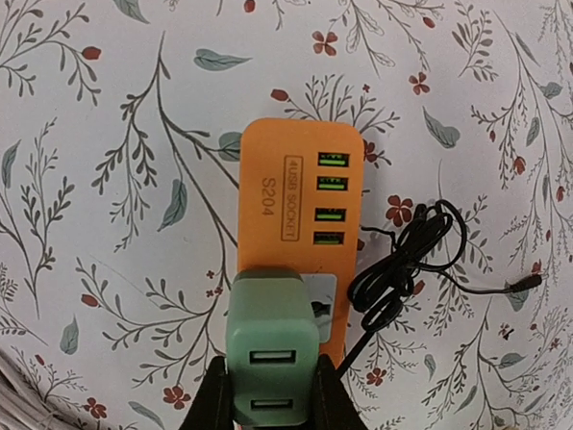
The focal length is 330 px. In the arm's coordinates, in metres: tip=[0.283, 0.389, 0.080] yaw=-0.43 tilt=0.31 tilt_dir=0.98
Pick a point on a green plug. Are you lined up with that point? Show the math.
Green plug: pixel (267, 343)
Where the gripper would land: (261, 288)
Gap right in the picture ≈ -0.001 m
Gap up in the picture ≈ 0.017 m (as if seen from straight overhead; perspective puts the point's pixel below the landing spot)
Picture right, in the arm's axes = (cos(yaw), sin(yaw)) = (cos(-0.43), sin(-0.43)) = (0.909, -0.417)
Picture up, in the arm's axes = (-sin(yaw), cos(yaw)) = (0.417, 0.909)
Move = gap right × picture right + gap up × picture up = -0.001 × (0.909, -0.417) + 0.017 × (0.417, 0.909) = (0.006, 0.016) m
Goal = tip + move = (0.283, 0.389) + (0.006, 0.016) = (0.289, 0.405) m
Length of the move = √(0.006² + 0.016²) = 0.017 m
Lined up (within 0.02 m)? 0.017 < 0.02, so yes
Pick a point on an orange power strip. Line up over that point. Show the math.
Orange power strip: pixel (290, 204)
Where the gripper would land: (261, 288)
Gap right in the picture ≈ 0.010 m
Gap up in the picture ≈ 0.048 m
Picture right, in the arm's axes = (cos(yaw), sin(yaw)) = (cos(-0.43), sin(-0.43)) = (0.909, -0.417)
Picture up, in the arm's axes = (-sin(yaw), cos(yaw)) = (0.417, 0.909)
Move = gap right × picture right + gap up × picture up = 0.010 × (0.909, -0.417) + 0.048 × (0.417, 0.909) = (0.029, 0.039) m
Goal = tip + move = (0.283, 0.389) + (0.029, 0.039) = (0.312, 0.428) m
Length of the move = √(0.029² + 0.039²) = 0.049 m
Lined up already (within 0.02 m)? 0.049 ≥ 0.02, so no
